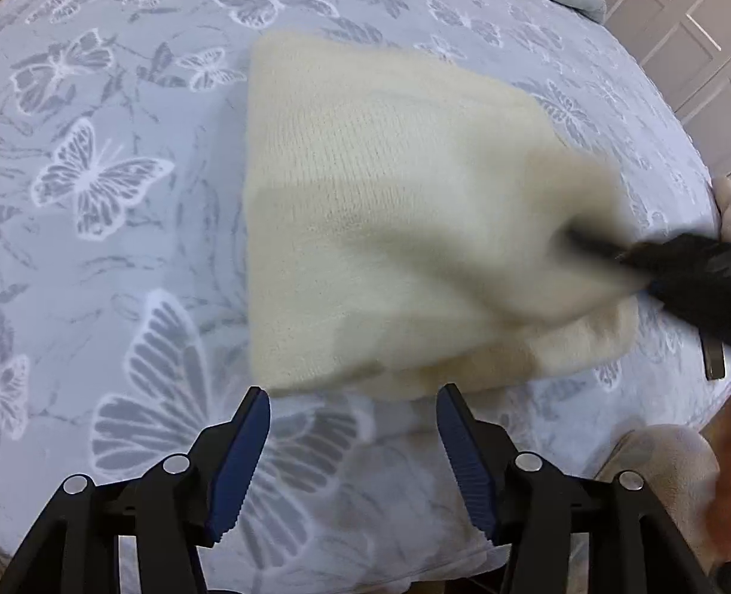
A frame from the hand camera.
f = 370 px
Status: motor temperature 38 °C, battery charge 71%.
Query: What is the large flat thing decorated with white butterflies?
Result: It appears to be a patterned sheet or cover spread over a bed.
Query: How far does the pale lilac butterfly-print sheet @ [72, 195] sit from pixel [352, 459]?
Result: Around 25.1 cm.
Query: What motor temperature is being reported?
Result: The reported motor temperature is 38 °C.
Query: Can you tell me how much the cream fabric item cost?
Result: No, I can't tell its price from the photo.
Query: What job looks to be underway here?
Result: It looks like a cream-coloured piece of fabric is being folded on a bed.
